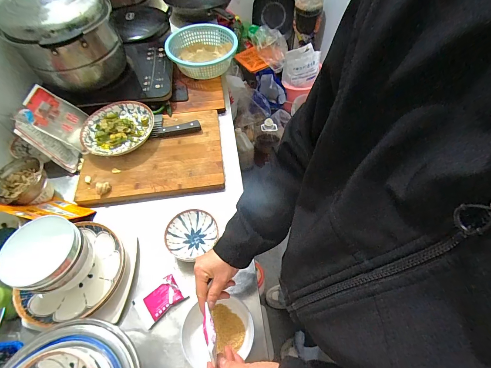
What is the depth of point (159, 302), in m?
0.512
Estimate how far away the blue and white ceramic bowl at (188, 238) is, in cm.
57.3
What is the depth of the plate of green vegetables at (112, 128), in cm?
73.7
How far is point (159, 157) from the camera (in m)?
0.706
